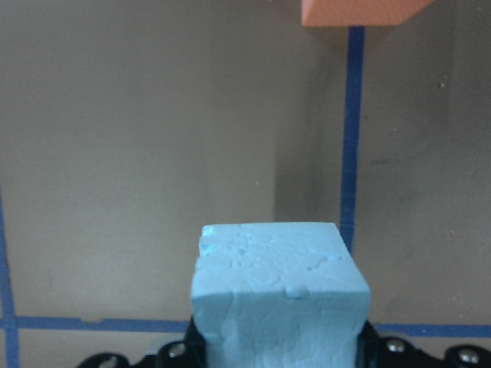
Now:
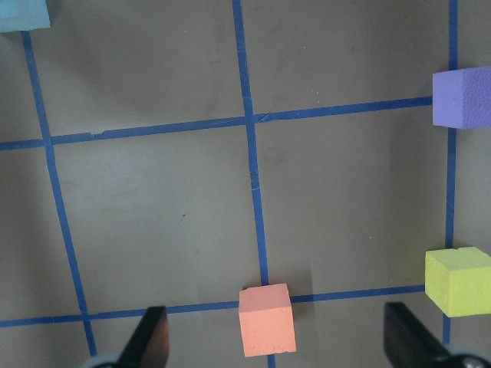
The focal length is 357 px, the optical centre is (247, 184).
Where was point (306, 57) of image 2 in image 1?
[452, 247]
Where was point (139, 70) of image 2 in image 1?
[172, 234]
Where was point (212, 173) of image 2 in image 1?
out of view
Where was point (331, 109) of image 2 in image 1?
[478, 328]
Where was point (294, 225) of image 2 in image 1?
out of view
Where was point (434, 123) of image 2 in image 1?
out of view
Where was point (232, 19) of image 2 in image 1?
[340, 174]
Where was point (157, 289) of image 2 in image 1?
out of view
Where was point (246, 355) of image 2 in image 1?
out of view
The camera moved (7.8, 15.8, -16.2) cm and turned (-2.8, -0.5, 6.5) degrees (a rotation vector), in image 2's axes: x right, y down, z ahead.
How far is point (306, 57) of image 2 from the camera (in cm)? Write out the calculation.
In image 1: (452, 247)
Lens distortion: small
Corrected for the turn = (452, 247) rotated by (2.8, 0.5, -6.5) degrees = (460, 206)
Parallax in x = 460 - 306 = 154 px
Pixels from centre = 460 - 247 = 213 px
Depth = (focal length * move right - pixels from centre * move ahead) / parallax = (357 * 7.8 - 213 * (-16.2)) / 154 = (2784.6 - (-3450.6)) / 154 = 6235.2 / 154 = 40.5 cm
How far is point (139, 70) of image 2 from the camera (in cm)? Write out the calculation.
In image 1: (172, 234)
Lens distortion: small
Corrected for the turn = (172, 234) rotated by (2.8, 0.5, -6.5) degrees = (181, 224)
Parallax in y = 224 - 70 = 154 px
Pixels from centre = 224 - 184 = 40 px
Depth = (focal length * move down - pixels from centre * move ahead) / parallax = (357 * 15.8 - 40 * (-16.2)) / 154 = (5640.6 - (-648)) / 154 = 6288.6 / 154 = 40.8 cm
